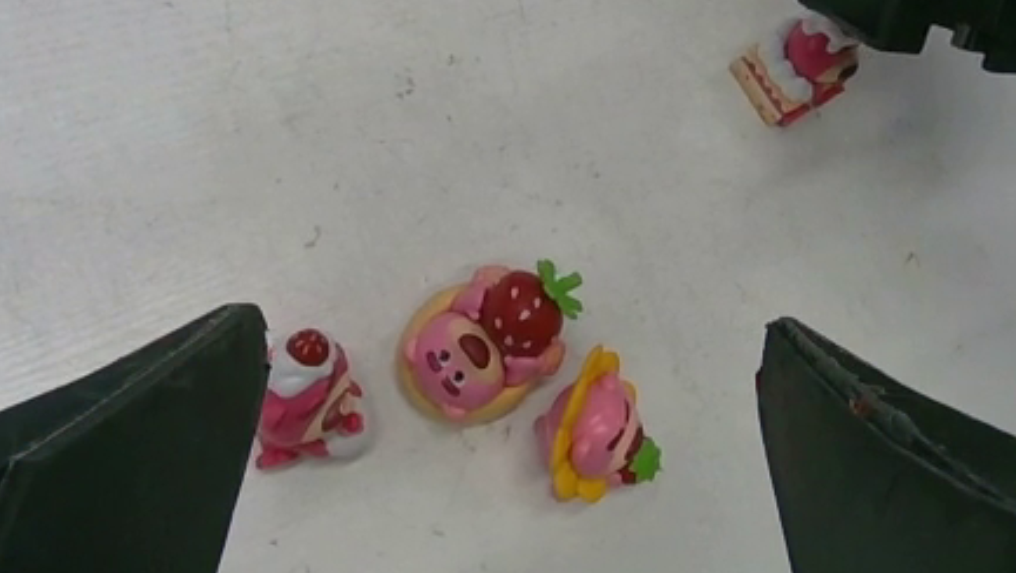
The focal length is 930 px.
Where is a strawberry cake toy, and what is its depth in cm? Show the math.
Position in the image: (479, 346)
Opposite edges: (451, 290), (537, 386)
Span in pixels = √((537 - 451)² + (386 - 290)²) = 129 px
Actual span ≈ 4.9 cm
Depth = focal length × actual span / span in pixels = 930 × 4.9 / 129 = 35.3 cm
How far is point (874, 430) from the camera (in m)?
0.097
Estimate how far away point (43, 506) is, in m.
0.084
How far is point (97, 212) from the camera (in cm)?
34.2
